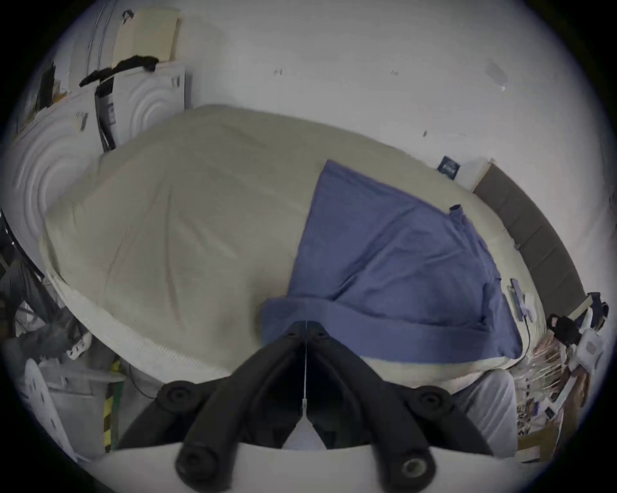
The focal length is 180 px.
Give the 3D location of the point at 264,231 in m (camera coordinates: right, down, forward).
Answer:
(-0.067, -0.024, 0.269)

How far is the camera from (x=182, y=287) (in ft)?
0.612

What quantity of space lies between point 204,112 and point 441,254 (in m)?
1.145

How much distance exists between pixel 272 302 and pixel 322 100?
113.2 centimetres

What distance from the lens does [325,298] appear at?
224 millimetres

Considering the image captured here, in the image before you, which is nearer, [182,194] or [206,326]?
[206,326]

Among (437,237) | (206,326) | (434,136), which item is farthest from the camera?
(434,136)

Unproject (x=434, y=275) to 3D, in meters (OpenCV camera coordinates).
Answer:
(0.242, 0.054, 0.293)

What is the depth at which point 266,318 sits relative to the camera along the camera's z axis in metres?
0.189

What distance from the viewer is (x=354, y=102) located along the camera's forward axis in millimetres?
823

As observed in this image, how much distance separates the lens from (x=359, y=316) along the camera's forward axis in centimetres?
21.1

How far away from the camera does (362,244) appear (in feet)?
0.977

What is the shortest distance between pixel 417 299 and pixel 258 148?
1.687 feet

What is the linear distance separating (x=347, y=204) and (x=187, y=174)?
1.159 feet

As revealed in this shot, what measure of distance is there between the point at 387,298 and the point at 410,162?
34.44 inches

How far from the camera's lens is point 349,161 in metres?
0.522

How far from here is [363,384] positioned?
5.3 centimetres

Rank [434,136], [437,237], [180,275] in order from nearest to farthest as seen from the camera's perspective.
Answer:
1. [180,275]
2. [437,237]
3. [434,136]

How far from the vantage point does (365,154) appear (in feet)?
2.063

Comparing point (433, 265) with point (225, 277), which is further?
point (433, 265)

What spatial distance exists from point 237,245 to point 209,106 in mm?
1148

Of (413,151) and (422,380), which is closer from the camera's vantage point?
(422,380)

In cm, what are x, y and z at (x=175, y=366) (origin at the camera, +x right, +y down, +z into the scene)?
(-14.3, 12.9, 13.3)
